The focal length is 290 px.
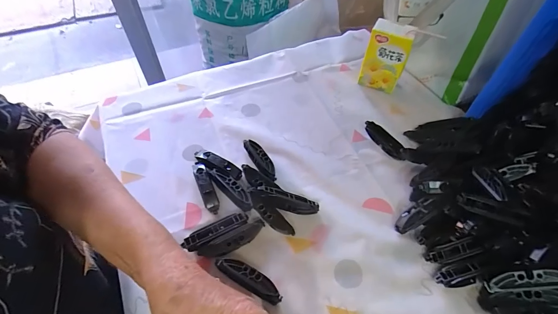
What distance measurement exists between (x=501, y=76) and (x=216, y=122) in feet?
1.351

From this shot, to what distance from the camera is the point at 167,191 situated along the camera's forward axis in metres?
0.395

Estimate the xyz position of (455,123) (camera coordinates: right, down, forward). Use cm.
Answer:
(26.8, -5.1, 43.8)

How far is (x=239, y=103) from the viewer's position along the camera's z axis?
496 mm

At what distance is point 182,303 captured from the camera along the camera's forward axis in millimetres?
208

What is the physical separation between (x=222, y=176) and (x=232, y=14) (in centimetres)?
69.8

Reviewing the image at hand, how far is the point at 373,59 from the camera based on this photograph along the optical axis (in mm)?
485

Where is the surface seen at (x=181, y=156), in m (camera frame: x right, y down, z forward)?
(-0.145, 0.000, 0.430)

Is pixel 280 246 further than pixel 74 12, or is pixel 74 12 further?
pixel 74 12

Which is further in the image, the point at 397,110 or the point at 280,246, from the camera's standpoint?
the point at 397,110

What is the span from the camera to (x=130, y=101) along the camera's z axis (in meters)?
0.494

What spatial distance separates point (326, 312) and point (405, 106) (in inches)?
13.86

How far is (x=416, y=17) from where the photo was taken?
45.2cm

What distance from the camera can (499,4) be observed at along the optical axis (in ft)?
1.337

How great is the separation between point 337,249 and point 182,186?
0.221 m

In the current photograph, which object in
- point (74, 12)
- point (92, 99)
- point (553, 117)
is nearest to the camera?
point (553, 117)

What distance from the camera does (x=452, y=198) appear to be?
13.52 inches

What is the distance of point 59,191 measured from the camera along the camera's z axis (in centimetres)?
26.4

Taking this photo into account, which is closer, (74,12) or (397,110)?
(397,110)

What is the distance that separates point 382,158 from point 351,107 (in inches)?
4.27

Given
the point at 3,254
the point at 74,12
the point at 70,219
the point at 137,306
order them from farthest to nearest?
the point at 74,12 > the point at 137,306 > the point at 70,219 > the point at 3,254

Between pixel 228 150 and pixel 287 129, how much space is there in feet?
0.329

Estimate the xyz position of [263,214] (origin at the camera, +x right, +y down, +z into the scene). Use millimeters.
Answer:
(-19, 72, 364)
